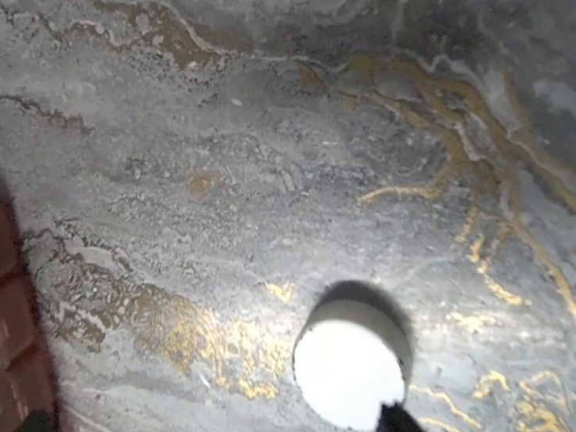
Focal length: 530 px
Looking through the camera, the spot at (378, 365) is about 5.9 inches away.
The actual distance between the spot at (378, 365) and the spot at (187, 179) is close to 2.9 inches.
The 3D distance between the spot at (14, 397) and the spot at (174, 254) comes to 3.2 inches.
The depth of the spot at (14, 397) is 7.5 inches.
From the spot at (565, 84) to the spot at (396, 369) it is 3.1 inches.
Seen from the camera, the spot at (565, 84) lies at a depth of 4.9 inches.
